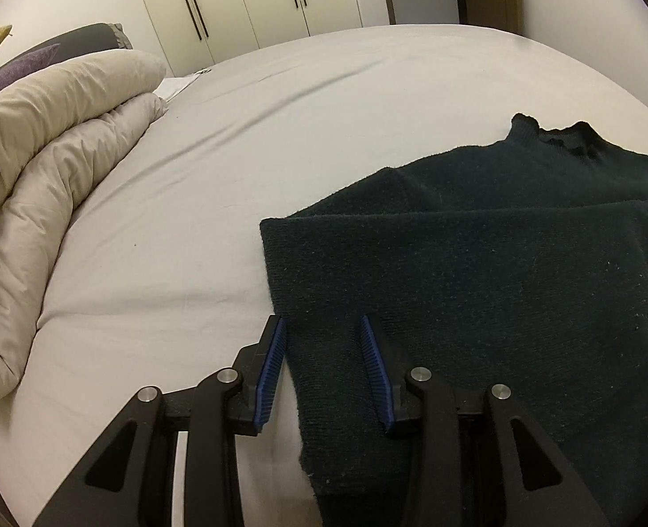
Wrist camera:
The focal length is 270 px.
At which pixel can you see the dark green knit sweater, and how far away, in millimeters?
(484, 269), 107 millimetres
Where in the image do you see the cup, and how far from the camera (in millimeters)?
No cup in view, so I can't say.
Is a white bed sheet visible? Reply YES or NO.
YES.
